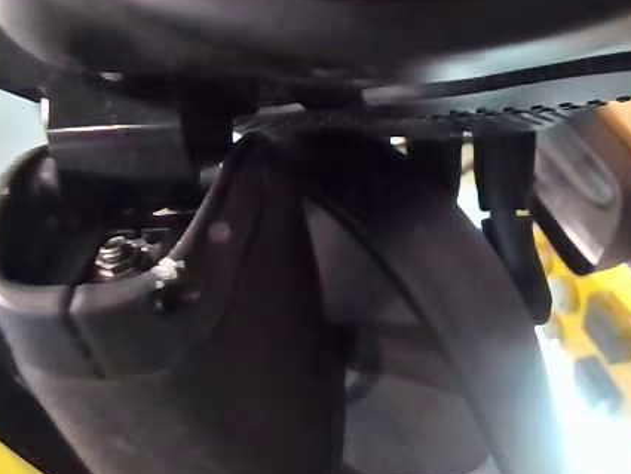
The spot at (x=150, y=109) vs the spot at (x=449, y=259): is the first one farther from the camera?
no
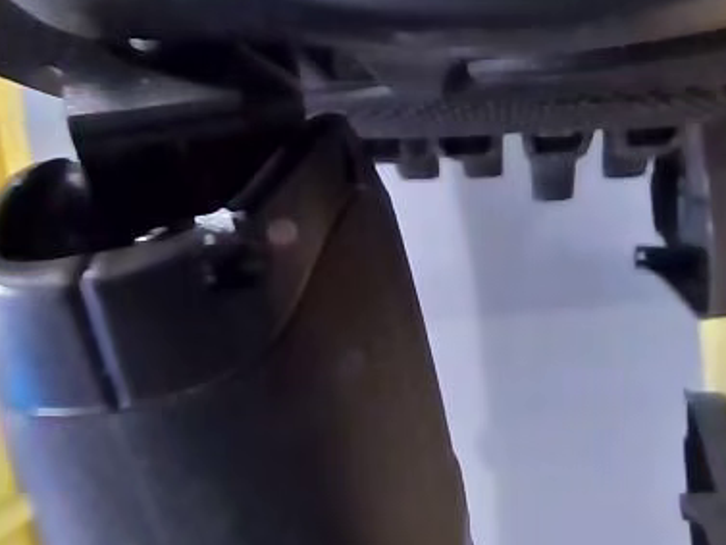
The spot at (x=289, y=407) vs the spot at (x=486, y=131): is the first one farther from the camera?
no
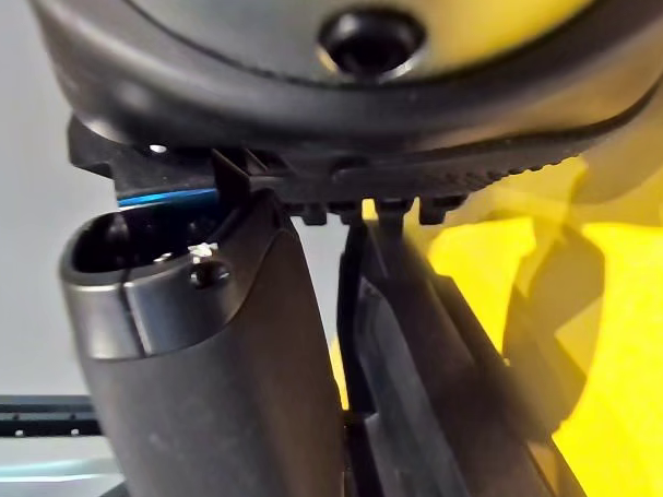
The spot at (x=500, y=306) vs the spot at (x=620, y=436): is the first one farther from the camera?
yes
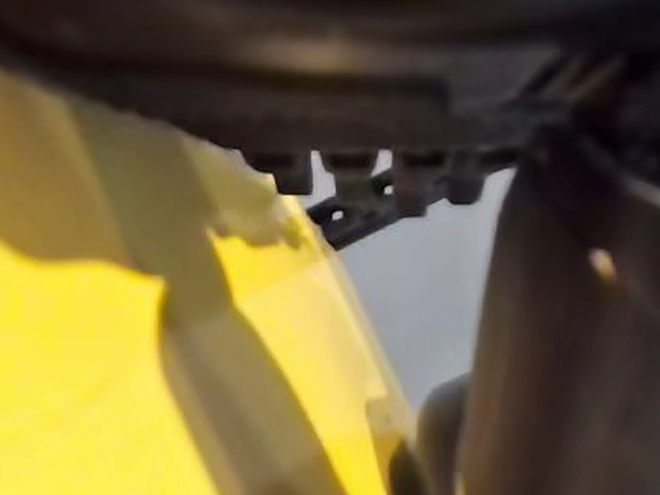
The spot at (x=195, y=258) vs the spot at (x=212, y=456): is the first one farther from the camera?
yes
